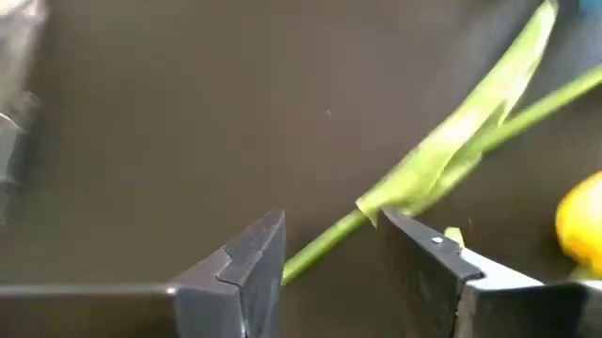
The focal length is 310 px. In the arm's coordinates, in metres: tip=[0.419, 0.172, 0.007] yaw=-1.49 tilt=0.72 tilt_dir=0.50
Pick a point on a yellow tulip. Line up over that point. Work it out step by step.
Yellow tulip: at (581, 225)
Spot straight below the gripper: (340, 222)
Error right in the picture ≈ 0.066 m
Error up in the picture ≈ -0.004 m
Picture right, in the arm's axes = (cos(yaw), sin(yaw)) = (cos(-1.49), sin(-1.49)) = (0.081, -0.997)
Picture up, in the arm's axes = (-sin(yaw), cos(yaw)) = (0.997, 0.081)
Move = error right * picture right + error up * picture up = 0.066 * (0.081, -0.997) + (-0.004) * (0.997, 0.081) = (0.001, -0.066) m
New position = tip + move = (0.419, 0.172) + (0.001, -0.066) = (0.420, 0.106) m
Distance to move = sqrt(0.001^2 + (-0.066)^2) = 0.066 m
Lined up before the move (within 0.02 m)? 0.066 >= 0.02, so no
